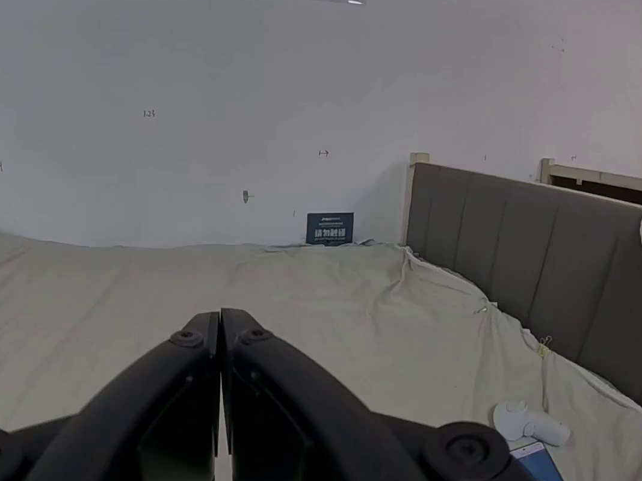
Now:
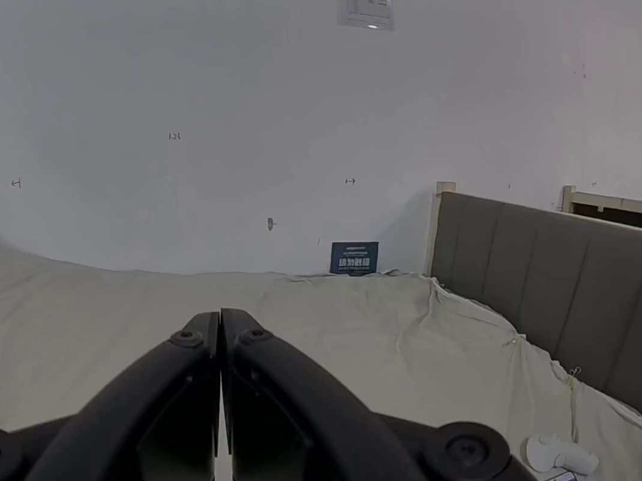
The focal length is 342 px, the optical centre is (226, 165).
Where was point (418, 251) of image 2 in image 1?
[393, 221]
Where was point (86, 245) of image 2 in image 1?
[68, 224]
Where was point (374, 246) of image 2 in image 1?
[349, 216]
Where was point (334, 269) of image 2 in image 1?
[310, 240]
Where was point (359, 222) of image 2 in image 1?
[333, 193]
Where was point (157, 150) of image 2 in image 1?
[133, 127]
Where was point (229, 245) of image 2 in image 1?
[206, 219]
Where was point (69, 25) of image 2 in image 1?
[44, 9]
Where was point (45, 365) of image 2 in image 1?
[27, 337]
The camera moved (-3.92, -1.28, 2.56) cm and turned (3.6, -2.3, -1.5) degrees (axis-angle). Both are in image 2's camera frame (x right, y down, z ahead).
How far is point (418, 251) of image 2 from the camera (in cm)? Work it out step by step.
Same point in image 1: (393, 221)
Lens distortion: too large to triangulate
Depth by eye ≈ 113.2 cm
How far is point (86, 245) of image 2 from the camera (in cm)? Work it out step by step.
Same point in image 1: (68, 224)
Lens distortion: too large to triangulate
Depth by eye ≈ 118.1 cm
